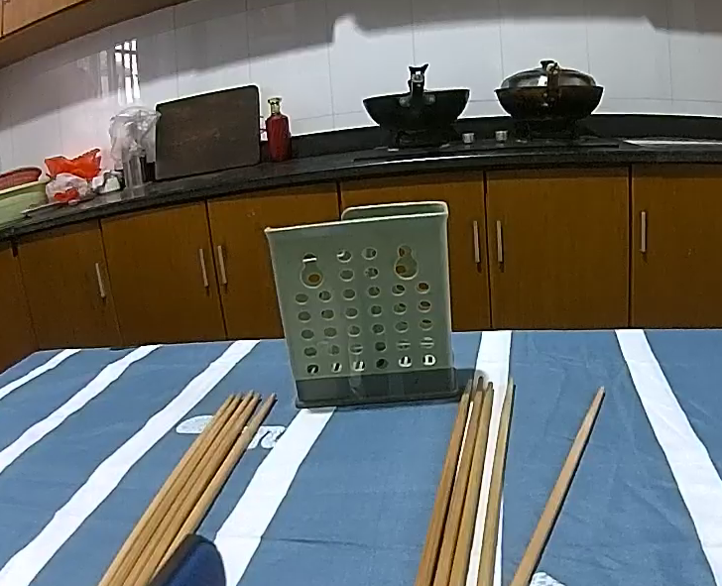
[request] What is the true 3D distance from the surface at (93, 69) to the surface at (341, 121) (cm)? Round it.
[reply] around 109 centimeters
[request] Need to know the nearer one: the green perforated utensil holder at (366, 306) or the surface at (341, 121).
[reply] the green perforated utensil holder at (366, 306)
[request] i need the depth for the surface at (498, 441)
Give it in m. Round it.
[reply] around 0.37 meters
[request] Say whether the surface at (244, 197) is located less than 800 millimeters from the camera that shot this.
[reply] no
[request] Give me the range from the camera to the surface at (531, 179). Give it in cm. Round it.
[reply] around 149 centimeters
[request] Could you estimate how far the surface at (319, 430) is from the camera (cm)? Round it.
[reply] around 43 centimeters
